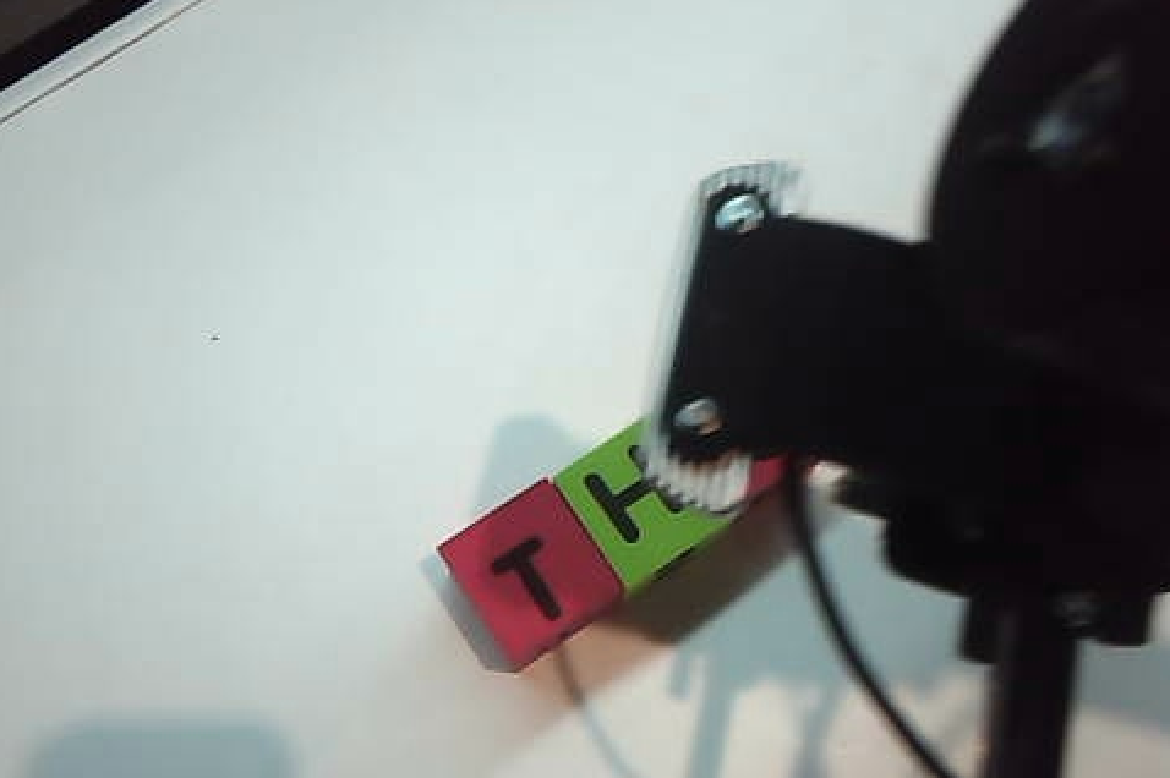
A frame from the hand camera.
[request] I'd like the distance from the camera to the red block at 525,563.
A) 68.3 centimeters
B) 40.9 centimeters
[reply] B) 40.9 centimeters
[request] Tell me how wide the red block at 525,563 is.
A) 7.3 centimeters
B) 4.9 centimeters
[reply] B) 4.9 centimeters
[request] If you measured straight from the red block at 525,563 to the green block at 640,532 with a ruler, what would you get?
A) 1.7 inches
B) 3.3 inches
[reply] A) 1.7 inches
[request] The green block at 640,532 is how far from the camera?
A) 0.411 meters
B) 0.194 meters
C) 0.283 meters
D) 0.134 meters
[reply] A) 0.411 meters
